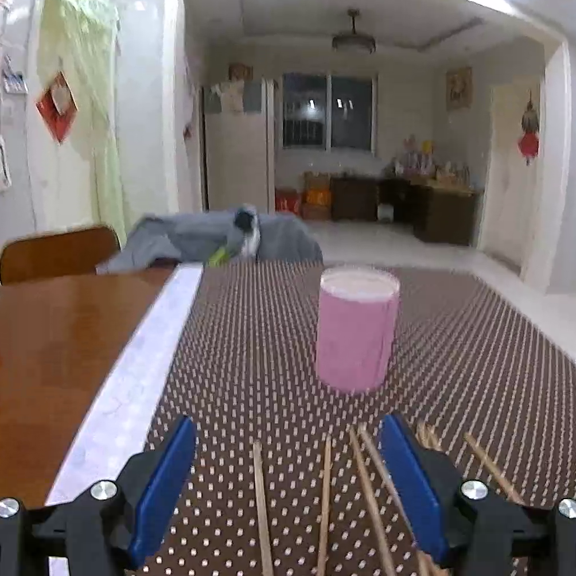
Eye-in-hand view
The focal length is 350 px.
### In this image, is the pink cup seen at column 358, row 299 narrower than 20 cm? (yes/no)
yes

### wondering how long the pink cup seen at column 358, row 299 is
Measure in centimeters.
13.1

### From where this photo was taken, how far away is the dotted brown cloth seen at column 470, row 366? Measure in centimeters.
39.6

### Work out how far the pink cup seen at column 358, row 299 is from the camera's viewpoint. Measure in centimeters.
30.7

